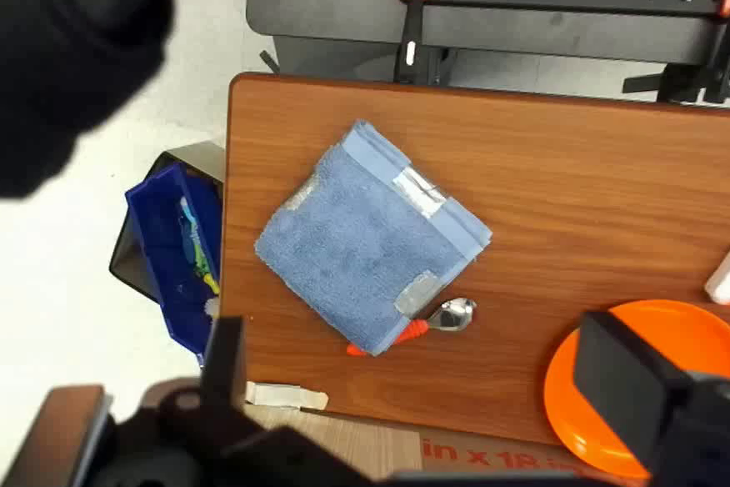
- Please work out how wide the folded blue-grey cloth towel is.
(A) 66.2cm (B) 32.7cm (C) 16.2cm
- (C)
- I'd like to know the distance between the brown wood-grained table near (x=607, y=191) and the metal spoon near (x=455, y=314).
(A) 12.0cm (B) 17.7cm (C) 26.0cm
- (B)
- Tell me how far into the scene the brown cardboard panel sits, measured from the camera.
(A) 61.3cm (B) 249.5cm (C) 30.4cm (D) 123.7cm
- (A)
